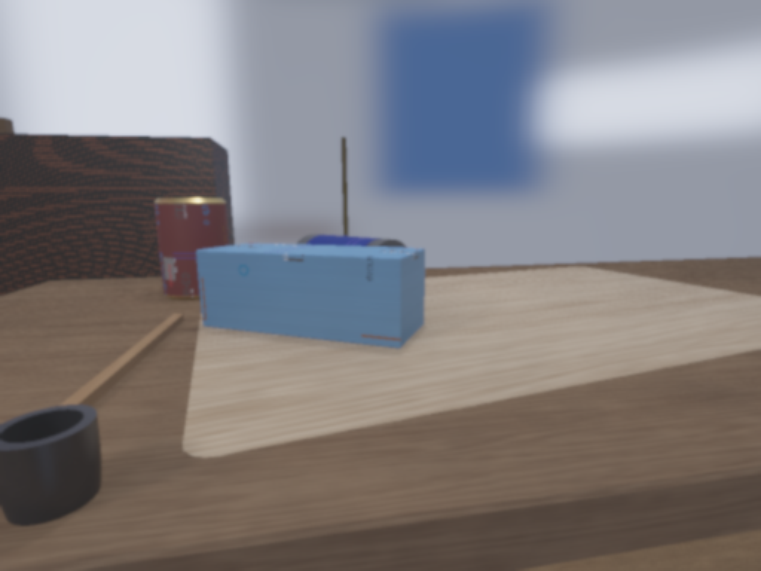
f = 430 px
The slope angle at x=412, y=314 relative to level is 90°.
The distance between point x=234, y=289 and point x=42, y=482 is 22.0 centimeters.
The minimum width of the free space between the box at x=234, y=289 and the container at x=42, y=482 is 17.7 centimeters.
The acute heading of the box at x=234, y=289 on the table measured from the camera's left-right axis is 20°.
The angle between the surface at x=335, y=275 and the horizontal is 90°.
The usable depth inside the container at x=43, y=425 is 2.1 centimeters.
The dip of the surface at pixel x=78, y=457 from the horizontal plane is 89°.
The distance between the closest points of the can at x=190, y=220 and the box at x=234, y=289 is 7.5 centimeters.
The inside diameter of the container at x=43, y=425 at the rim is 2.3 centimeters.
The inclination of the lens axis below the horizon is 11°.
